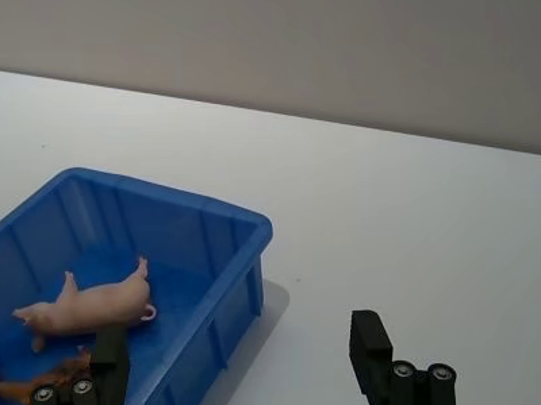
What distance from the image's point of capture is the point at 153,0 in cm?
57.2

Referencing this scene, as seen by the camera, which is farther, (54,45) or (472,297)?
(54,45)

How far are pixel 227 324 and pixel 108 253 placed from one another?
0.146 meters

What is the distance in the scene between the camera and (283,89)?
572 millimetres

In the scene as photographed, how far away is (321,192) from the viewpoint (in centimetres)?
47.2

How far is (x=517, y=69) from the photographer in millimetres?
461

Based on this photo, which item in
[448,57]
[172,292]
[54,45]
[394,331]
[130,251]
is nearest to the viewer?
[394,331]

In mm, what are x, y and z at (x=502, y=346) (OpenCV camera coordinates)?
(142, 89, 340)

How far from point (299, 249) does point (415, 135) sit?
0.188m

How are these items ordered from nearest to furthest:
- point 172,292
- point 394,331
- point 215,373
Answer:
point 215,373, point 394,331, point 172,292

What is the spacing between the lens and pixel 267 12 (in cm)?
52.7

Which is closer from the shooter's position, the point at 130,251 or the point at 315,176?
the point at 130,251

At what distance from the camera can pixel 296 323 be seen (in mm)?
363

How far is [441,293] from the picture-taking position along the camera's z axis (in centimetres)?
37.6

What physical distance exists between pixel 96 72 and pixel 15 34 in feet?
0.457

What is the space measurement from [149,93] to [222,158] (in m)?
0.185

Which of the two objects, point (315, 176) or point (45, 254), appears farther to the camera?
point (315, 176)

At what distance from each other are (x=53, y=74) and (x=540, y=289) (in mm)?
632

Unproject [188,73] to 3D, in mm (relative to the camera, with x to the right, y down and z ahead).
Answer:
(-96, -151, 614)

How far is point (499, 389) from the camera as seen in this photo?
31.8cm

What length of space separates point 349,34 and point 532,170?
200 millimetres

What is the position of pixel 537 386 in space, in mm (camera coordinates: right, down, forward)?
(152, 106, 318)

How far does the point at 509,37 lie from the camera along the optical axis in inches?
17.63
